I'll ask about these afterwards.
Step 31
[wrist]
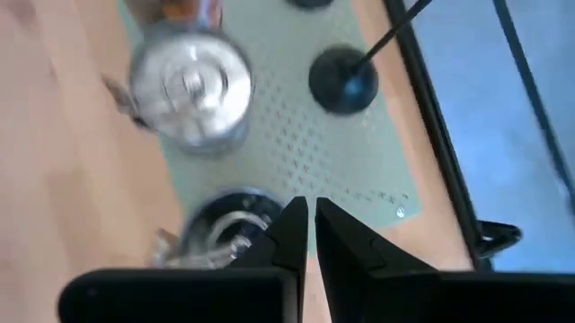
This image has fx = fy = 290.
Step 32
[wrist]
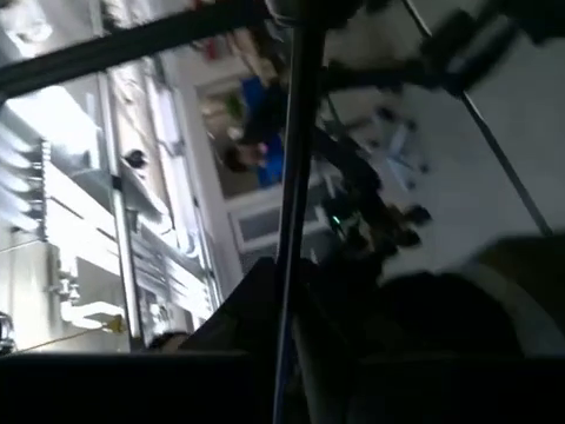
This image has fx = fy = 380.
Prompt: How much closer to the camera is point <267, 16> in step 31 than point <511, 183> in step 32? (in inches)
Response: 76.0 inches

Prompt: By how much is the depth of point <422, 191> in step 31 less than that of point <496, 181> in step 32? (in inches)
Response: 74.3 inches

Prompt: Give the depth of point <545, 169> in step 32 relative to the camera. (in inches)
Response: 78.2 inches

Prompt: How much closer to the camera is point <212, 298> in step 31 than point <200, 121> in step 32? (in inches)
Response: 179.5 inches

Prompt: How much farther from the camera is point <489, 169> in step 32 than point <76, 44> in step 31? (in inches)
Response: 78.3 inches

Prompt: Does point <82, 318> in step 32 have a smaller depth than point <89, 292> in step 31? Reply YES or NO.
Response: NO

